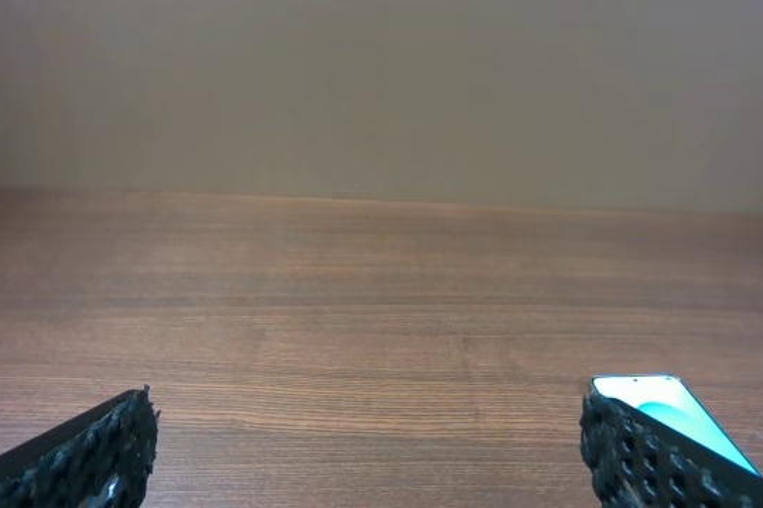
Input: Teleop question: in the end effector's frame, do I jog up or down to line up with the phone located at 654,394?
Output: Down.
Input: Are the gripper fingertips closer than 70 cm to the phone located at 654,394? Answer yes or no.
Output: Yes.
